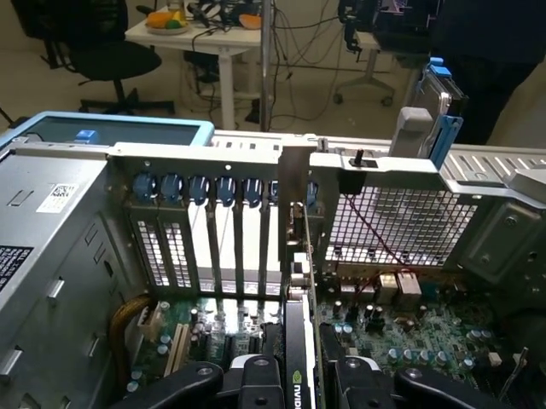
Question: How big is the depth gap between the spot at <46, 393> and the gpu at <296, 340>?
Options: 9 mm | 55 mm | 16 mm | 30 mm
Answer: 55 mm

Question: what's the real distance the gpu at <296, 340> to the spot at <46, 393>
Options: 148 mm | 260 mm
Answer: 148 mm

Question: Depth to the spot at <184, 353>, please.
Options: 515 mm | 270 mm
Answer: 270 mm

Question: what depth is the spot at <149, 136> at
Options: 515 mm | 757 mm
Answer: 515 mm

